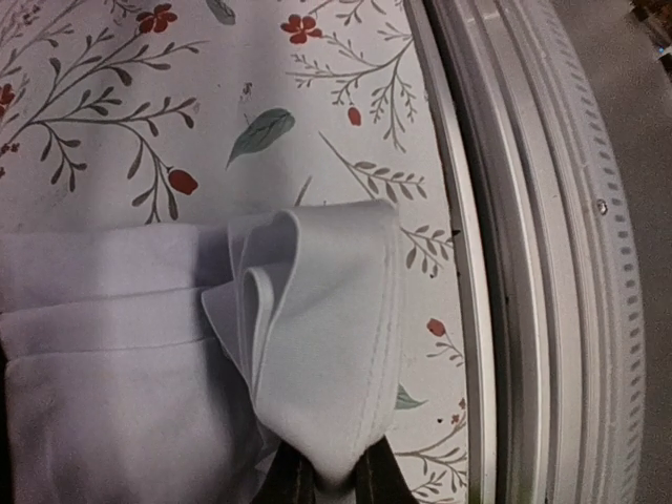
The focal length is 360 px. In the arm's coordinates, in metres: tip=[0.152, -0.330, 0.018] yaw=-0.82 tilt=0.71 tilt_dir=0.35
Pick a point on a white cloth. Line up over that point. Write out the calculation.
White cloth: pixel (129, 408)
Where the gripper would land: (334, 427)
Offset right in the picture ≈ -0.058 m
Offset up in the picture ≈ 0.006 m
Picture right, in the arm's axes = (cos(yaw), sin(yaw)) = (cos(-0.82), sin(-0.82)) = (0.682, -0.731)
Picture up, in the arm's axes = (-sin(yaw), cos(yaw)) = (0.731, 0.682)
Move = offset right × picture right + offset up × picture up = -0.058 × (0.682, -0.731) + 0.006 × (0.731, 0.682) = (-0.035, 0.046) m
Goal = tip + move = (0.152, -0.330) + (-0.035, 0.046) = (0.117, -0.284) m
Distance to move = √((-0.035)² + 0.046²) = 0.058 m
Already lined up (within 0.02 m)? 0.058 ≥ 0.02, so no
